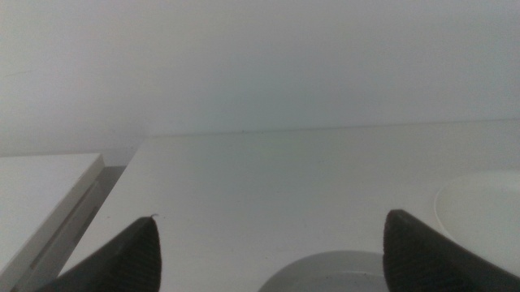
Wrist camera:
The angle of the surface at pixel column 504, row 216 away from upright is 89°.
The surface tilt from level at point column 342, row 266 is 5°.
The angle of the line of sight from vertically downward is 63°.
